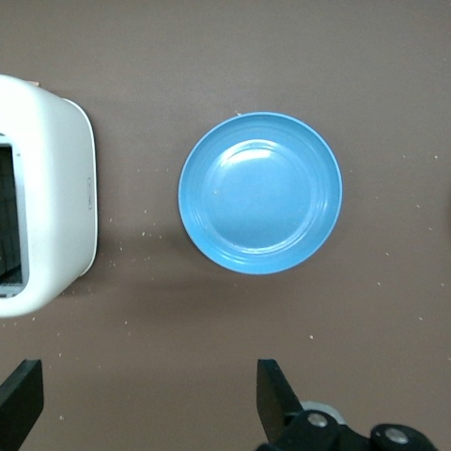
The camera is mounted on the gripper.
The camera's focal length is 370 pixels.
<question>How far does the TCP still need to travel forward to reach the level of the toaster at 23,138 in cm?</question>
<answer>It's 15.7 centimeters.</answer>
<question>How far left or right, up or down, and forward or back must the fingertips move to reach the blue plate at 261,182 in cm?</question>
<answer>Go 12.0 centimeters right, 9.5 centimeters up and 30.3 centimeters forward.</answer>
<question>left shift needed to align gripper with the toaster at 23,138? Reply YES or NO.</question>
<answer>YES.</answer>
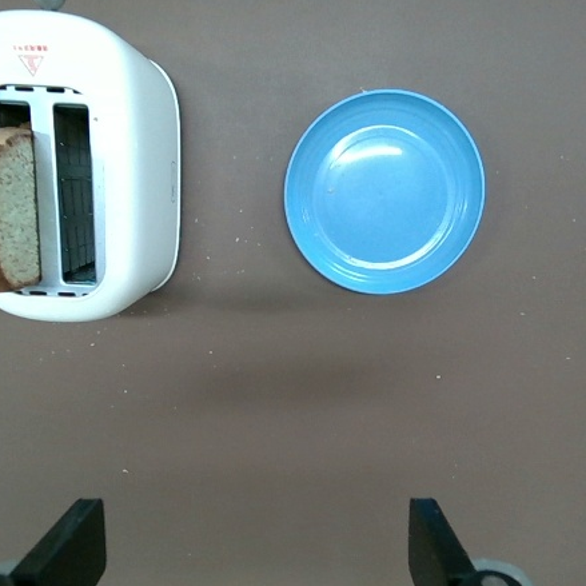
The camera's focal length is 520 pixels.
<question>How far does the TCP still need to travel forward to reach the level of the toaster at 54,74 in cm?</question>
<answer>It's 20.7 centimeters.</answer>
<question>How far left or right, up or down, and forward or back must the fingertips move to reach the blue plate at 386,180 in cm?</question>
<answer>Go 10.6 centimeters right, 16.5 centimeters up and 37.3 centimeters forward.</answer>
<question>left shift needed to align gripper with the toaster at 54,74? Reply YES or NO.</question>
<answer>YES.</answer>
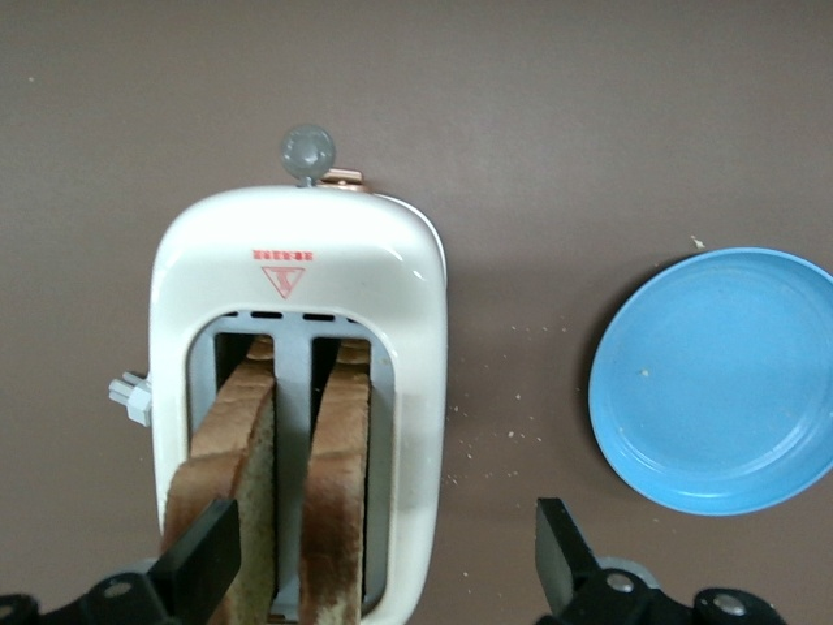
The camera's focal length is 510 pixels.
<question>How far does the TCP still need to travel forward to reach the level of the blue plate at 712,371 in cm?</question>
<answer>It's 20.5 centimeters.</answer>
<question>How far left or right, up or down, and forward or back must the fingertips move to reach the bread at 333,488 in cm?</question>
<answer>Go 1.7 centimeters left, 0.9 centimeters up and 0.4 centimeters back.</answer>
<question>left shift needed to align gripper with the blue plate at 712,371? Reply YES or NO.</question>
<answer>NO.</answer>
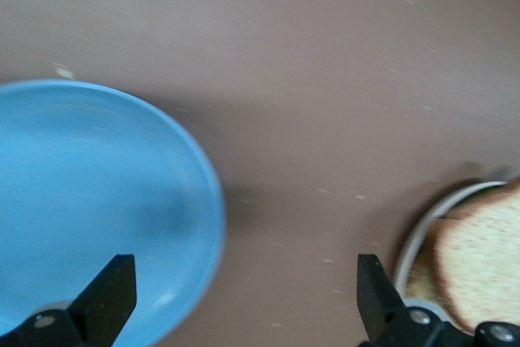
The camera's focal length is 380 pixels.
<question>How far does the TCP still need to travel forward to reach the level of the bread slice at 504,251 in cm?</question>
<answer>It's 15.3 centimeters.</answer>
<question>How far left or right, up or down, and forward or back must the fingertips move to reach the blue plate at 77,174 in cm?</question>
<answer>Go 12.1 centimeters left, 1.8 centimeters up and 9.0 centimeters forward.</answer>
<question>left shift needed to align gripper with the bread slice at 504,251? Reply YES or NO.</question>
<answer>NO.</answer>
